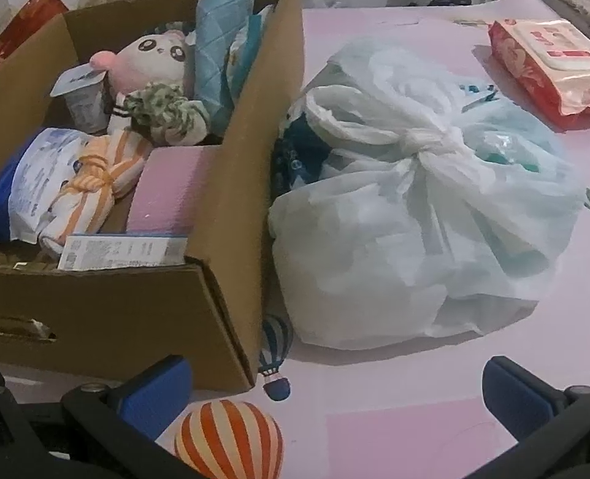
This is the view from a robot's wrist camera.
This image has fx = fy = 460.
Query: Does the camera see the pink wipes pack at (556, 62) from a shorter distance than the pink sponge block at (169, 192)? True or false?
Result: False
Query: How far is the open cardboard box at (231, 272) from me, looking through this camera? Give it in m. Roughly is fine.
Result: 0.21
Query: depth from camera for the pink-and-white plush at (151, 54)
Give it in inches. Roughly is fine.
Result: 17
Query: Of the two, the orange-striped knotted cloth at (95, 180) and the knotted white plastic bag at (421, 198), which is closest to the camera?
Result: knotted white plastic bag
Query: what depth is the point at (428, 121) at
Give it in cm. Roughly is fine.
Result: 24
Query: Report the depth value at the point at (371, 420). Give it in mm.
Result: 246
